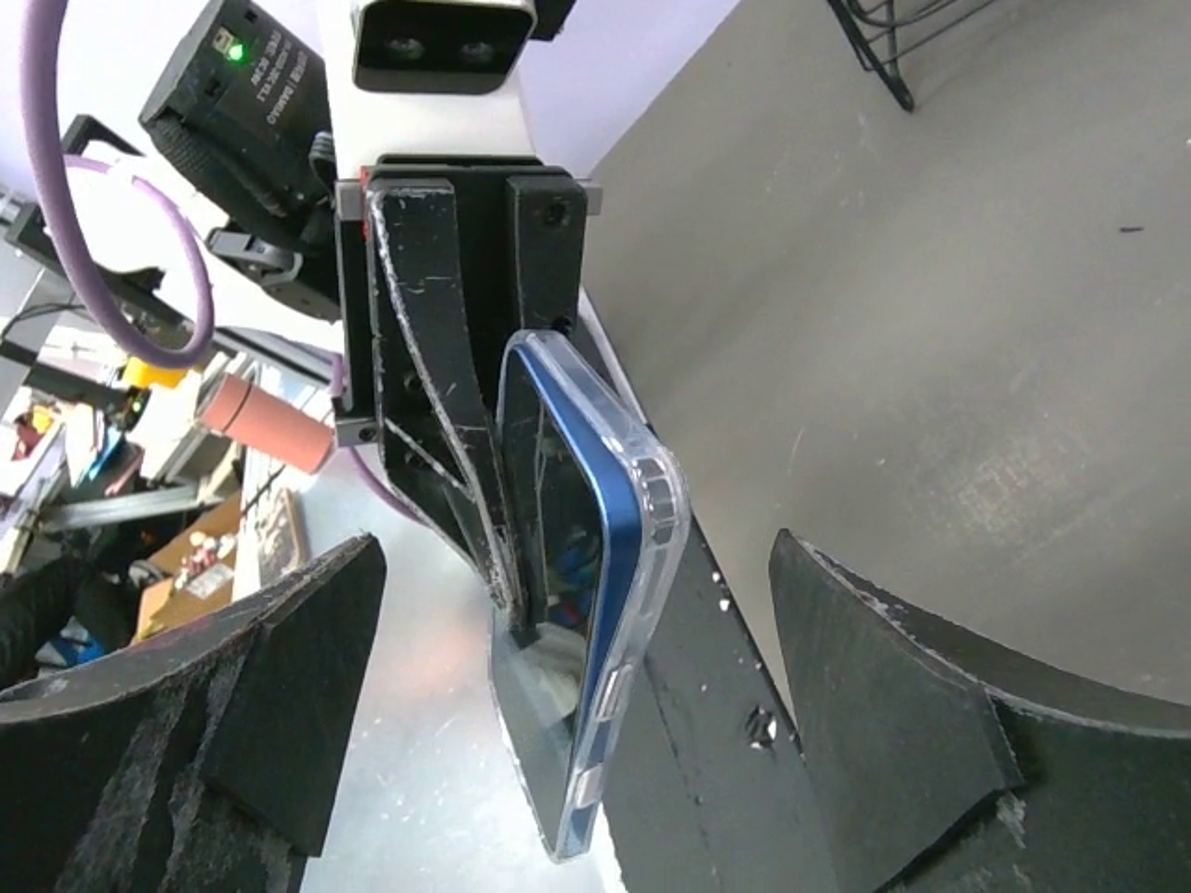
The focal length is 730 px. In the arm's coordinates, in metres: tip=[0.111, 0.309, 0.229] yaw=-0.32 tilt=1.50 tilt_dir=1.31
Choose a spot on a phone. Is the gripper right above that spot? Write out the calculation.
Phone: pixel (598, 492)
Spot straight below the gripper: (584, 555)
Gap right in the picture ≈ 0.015 m
Gap up in the picture ≈ 0.004 m
Picture right, in the arm's axes = (cos(yaw), sin(yaw)) = (cos(-0.32), sin(-0.32)) = (0.949, -0.315)
Picture up, in the arm's axes = (-sin(yaw), cos(yaw)) = (0.315, 0.949)
Move = gap right × picture right + gap up × picture up = 0.015 × (0.949, -0.315) + 0.004 × (0.315, 0.949) = (0.015, -0.001) m
Goal = tip + move = (0.111, 0.309) + (0.015, -0.001) = (0.126, 0.308) m
Length of the move = √(0.015² + (-0.001)²) = 0.015 m
Lined up (within 0.02 m)? 0.015 < 0.02, so yes
